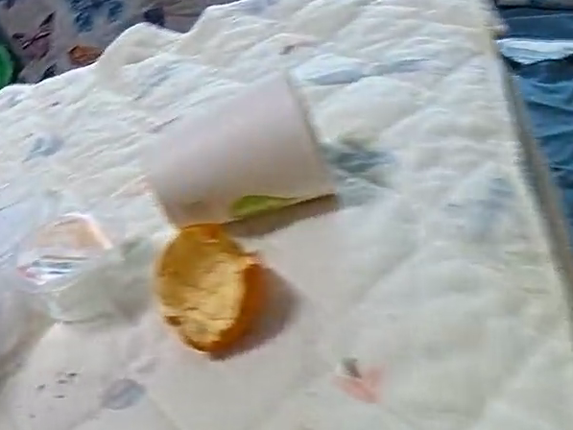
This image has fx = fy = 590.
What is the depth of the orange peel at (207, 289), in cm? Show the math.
True size ≈ 4.8 cm
Opposite edges: (170, 327), (246, 251)
Apparent size = √((246 − 170)² + (327 − 251)²) = 107 px
Depth = focal length × true size ÷ apparent size = 590 × 4.8 ÷ 107 = 26.5 cm
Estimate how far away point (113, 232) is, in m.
0.336
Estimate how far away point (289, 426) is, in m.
0.218
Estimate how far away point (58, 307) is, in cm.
27.2
